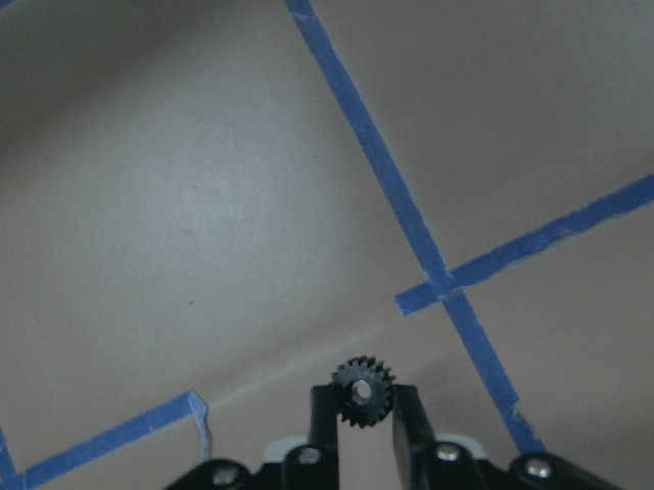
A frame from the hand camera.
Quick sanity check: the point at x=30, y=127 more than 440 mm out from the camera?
Nope
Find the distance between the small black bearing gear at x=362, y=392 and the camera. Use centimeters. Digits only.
15.6
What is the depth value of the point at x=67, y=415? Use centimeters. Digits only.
23.5
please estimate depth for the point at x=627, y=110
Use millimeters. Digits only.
188
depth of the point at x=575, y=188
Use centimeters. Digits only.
19.1
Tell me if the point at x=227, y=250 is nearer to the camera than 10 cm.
Nope
